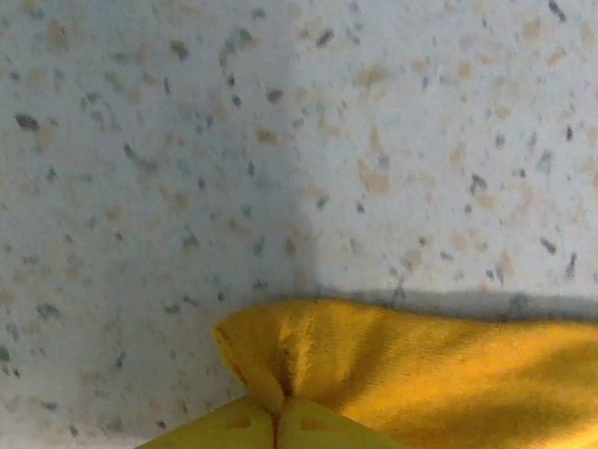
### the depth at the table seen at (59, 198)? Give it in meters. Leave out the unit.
0.082

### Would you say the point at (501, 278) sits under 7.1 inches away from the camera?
Yes

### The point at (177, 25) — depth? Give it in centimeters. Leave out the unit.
8.1

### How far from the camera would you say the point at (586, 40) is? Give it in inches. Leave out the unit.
3.5

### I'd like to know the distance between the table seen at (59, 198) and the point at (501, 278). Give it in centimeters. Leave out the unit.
8.2

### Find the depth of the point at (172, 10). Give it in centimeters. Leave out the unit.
8.0

